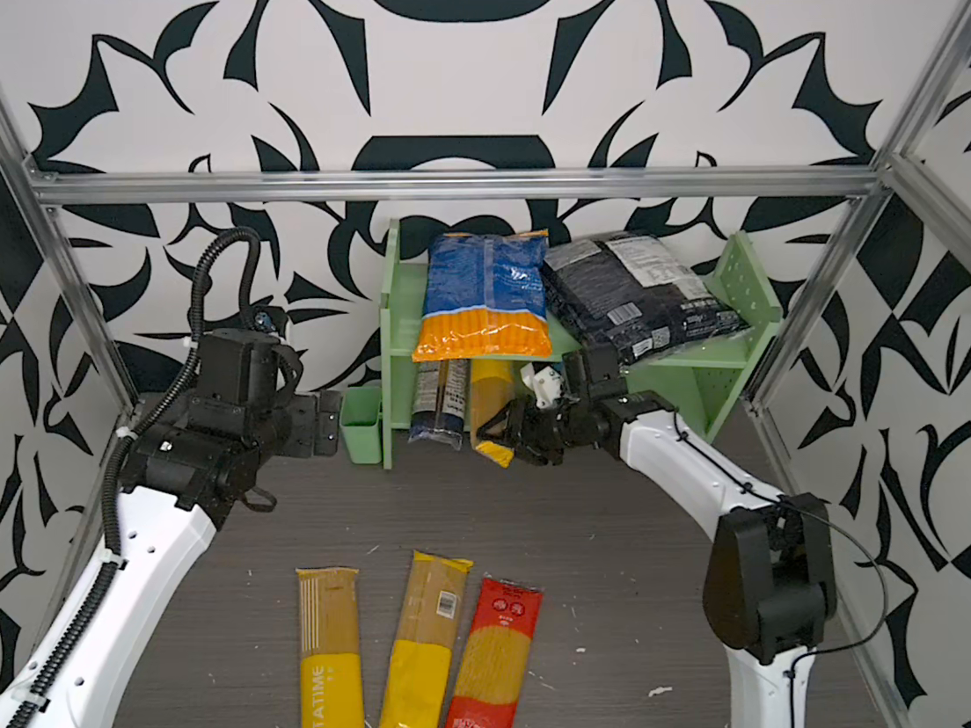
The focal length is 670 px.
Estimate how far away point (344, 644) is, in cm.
90.4
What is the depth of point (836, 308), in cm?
106.3
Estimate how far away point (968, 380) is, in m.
0.816
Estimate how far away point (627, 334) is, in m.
0.854
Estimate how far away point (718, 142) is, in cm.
92.7
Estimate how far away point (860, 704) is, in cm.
88.7
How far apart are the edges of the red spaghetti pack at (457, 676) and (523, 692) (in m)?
0.088
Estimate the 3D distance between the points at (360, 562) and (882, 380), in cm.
80.4
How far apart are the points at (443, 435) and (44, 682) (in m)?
0.657
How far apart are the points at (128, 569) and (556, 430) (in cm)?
55.7
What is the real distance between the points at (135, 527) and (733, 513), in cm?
48.6
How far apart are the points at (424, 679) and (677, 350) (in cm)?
54.3
